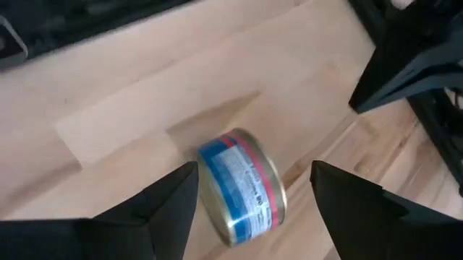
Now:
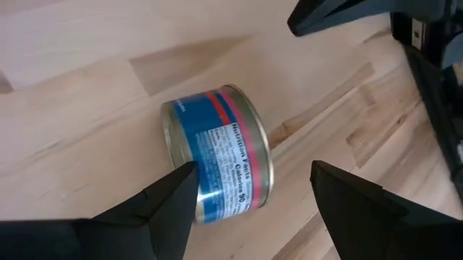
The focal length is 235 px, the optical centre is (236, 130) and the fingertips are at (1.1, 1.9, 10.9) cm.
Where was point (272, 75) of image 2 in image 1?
[281, 122]
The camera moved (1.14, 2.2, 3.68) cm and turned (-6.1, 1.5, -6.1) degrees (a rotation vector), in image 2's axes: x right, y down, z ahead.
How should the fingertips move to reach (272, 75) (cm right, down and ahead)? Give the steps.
Match in image 1: (281, 122)
Lens distortion: small
Corrected for the turn = (281, 122) rotated by (6.1, -1.5, 6.1) degrees = (277, 101)
Parallax in y = 101 - 75 = 26 px
Pixels from centre = 101 - 130 = -29 px
Depth = (focal length × move down - pixels from centre × move ahead) / parallax = (235 × 2.2 - (-29) × 3.68) / 26 = (517 - (-106.72)) / 26 = 623.72 / 26 = 24.0 cm
Right of the camera = (x - centre x) × depth / focal length = (272 - 236) × 24.0 / 235 = 3.7 cm
Down from the camera = (y - centre y) × depth / focal length = (75 - 130) × 24.0 / 235 = -5.6 cm
From the fingertips = (right, down, depth) - fingertips = (3.7, -5.6, 24.0) - (1.1, 1.9, 10.9) = (2.6, -7.5, 13.1) cm
Is that point where the fingertips would close? no
